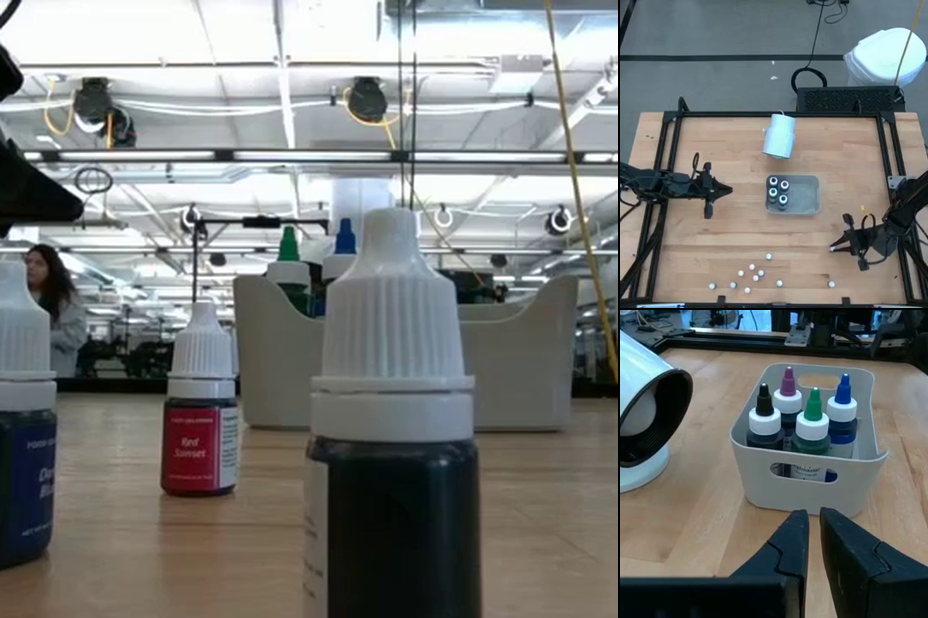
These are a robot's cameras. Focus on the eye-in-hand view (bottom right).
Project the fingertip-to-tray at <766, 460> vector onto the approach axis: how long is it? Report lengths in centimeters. About 11.5 cm
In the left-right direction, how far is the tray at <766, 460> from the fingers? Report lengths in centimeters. Left: 2.6 cm
